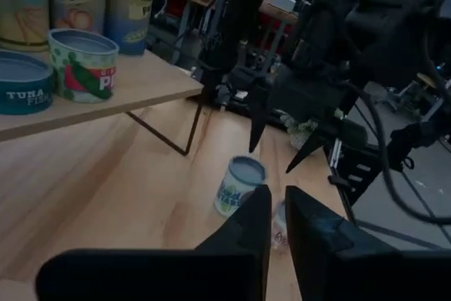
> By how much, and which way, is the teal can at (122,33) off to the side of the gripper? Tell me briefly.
It's 21.5 cm to the left.
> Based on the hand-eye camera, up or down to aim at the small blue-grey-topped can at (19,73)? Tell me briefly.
Camera frame says up.
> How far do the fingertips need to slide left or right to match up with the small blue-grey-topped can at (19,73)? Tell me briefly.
About 22.3 cm to the left.
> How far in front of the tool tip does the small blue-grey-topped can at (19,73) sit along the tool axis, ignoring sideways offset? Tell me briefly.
About 15.2 cm along the axis.
